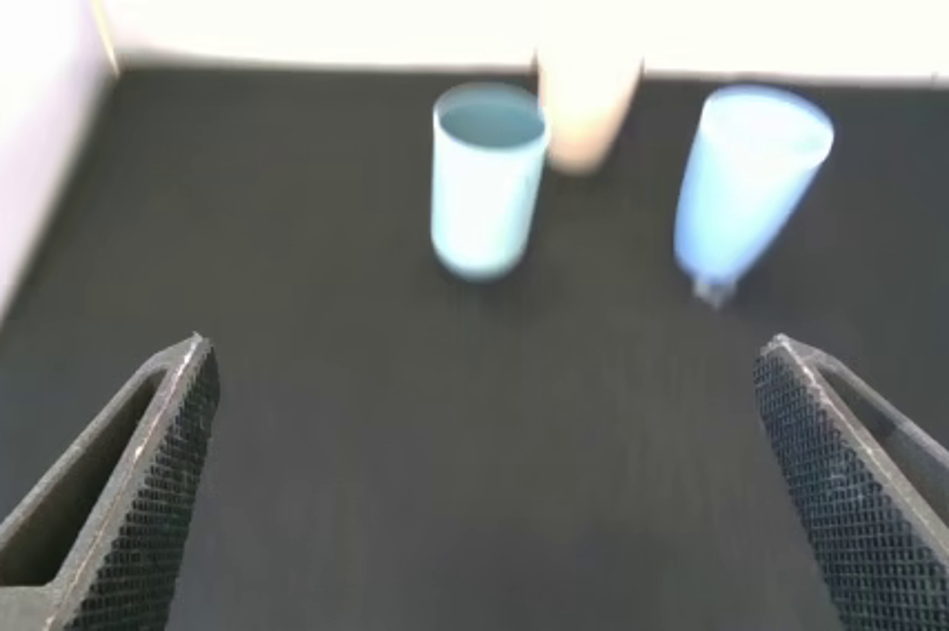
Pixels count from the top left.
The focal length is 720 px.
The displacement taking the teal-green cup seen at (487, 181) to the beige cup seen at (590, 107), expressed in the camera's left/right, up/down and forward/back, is 8.5 cm right, 8.4 cm up and 9.6 cm forward.
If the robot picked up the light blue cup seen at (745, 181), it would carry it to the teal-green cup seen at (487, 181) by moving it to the left in the frame.
